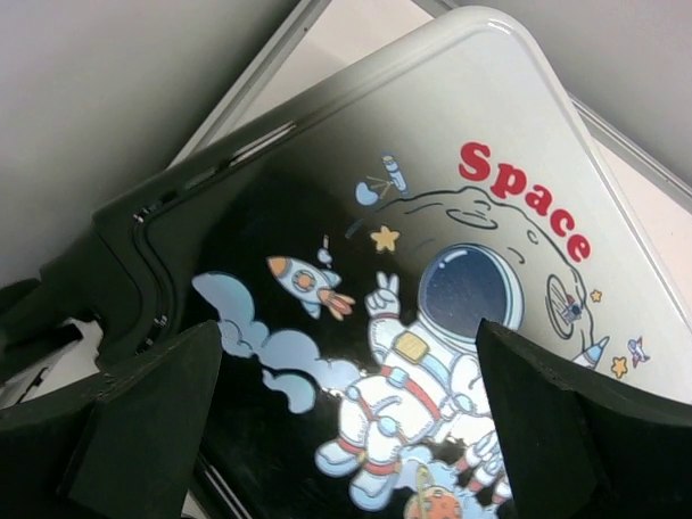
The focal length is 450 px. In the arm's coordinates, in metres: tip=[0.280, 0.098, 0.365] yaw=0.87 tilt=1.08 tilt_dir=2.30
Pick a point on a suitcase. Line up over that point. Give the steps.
Suitcase: at (477, 228)
Spot straight below the gripper: (302, 343)
Error right in the picture ≈ 0.119 m
Error up in the picture ≈ 0.078 m
Picture right, in the arm's axes = (cos(yaw), sin(yaw)) = (cos(0.87), sin(0.87)) = (0.645, 0.764)
Picture up, in the arm's axes = (-sin(yaw), cos(yaw)) = (-0.764, 0.645)
Move = error right × picture right + error up × picture up = 0.119 × (0.645, 0.764) + 0.078 × (-0.764, 0.645) = (0.017, 0.141) m
Target = tip + move = (0.280, 0.098) + (0.017, 0.141) = (0.297, 0.239) m
Distance to move = √(0.017² + 0.141²) = 0.142 m
Lined up already (within 0.02 m)? 0.142 ≥ 0.02, so no
